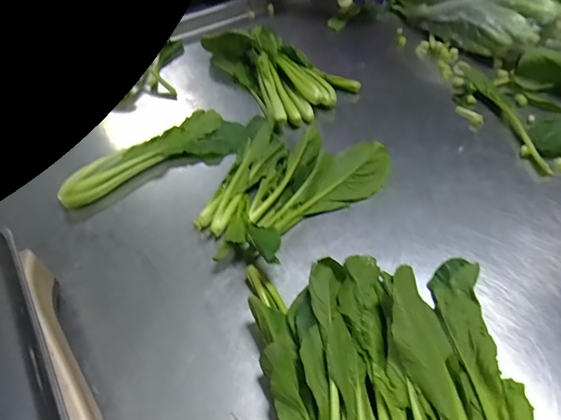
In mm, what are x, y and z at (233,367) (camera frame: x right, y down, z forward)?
(-50, 167, 428)

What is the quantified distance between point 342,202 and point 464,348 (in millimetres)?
240

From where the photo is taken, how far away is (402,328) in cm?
37.4

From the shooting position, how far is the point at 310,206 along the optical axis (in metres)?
0.56

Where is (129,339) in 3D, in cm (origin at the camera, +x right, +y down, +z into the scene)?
(-17.1, 14.7, 45.9)

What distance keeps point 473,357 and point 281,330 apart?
0.20 m

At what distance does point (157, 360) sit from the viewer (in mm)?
445

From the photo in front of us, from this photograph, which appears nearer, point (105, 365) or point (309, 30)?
point (105, 365)

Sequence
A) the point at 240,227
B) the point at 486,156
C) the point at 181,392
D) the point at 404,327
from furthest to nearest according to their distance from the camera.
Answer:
the point at 486,156, the point at 240,227, the point at 181,392, the point at 404,327

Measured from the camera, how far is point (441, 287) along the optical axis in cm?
47.1

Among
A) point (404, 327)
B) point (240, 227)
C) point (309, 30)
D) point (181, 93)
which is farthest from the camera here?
point (309, 30)

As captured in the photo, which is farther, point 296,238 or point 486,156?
point 486,156

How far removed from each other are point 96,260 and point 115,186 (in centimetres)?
13.5

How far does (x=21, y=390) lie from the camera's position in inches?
12.60

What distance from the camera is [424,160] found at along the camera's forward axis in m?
0.63

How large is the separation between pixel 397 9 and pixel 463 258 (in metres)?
0.71

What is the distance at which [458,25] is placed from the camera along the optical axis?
0.84 m

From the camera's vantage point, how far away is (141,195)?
1.987ft

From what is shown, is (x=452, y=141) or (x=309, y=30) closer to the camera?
(x=452, y=141)

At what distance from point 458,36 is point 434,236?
0.54 metres

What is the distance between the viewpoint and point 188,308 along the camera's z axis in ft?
1.57

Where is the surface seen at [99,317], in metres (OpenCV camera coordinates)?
(-0.213, 0.126, 0.475)

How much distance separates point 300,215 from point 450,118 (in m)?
0.35
